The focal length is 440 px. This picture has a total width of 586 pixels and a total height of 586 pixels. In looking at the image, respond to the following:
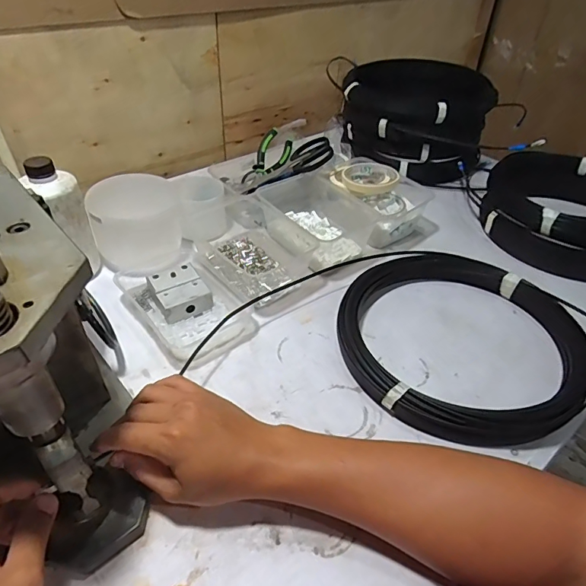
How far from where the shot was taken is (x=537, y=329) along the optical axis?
1.836ft

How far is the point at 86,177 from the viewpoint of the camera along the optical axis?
850mm

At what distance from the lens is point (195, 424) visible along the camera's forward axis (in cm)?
33.8

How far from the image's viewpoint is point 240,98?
100.2 cm

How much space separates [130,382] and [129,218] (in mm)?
249

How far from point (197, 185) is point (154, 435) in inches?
18.58

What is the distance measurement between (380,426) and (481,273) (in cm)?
28.5

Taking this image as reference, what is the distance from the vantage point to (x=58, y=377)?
38.7 centimetres

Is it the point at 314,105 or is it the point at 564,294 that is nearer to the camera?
the point at 564,294

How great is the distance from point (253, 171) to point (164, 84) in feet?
0.964

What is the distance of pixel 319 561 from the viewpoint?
1.152 ft

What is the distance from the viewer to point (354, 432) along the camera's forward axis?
445mm

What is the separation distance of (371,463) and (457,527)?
0.239 feet

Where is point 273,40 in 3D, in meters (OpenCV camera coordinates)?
(-0.043, -0.555, 0.965)

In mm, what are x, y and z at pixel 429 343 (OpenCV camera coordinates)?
(167, 62, 535)

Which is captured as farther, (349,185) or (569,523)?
(349,185)

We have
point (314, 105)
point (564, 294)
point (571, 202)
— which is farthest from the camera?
point (314, 105)

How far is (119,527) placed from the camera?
0.358 m

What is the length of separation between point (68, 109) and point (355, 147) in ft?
1.770

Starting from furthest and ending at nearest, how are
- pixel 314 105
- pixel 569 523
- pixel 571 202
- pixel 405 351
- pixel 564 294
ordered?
pixel 314 105, pixel 571 202, pixel 564 294, pixel 405 351, pixel 569 523

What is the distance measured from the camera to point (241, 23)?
0.902m

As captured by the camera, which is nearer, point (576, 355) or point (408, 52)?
point (576, 355)

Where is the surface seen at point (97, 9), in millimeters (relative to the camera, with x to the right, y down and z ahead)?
(-323, -467, 723)
